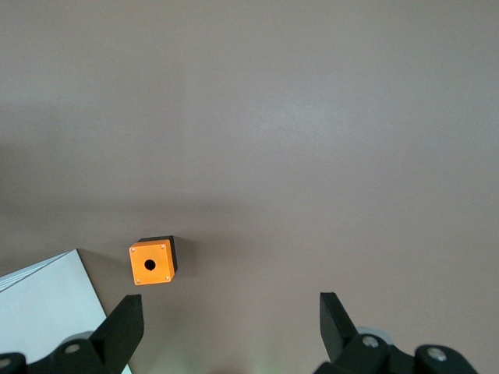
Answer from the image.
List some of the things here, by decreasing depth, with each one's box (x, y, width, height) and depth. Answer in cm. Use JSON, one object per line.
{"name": "orange and black cube", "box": [129, 236, 49, 49], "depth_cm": 57.8}
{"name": "white paper stack", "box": [0, 249, 106, 114], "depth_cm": 49.4}

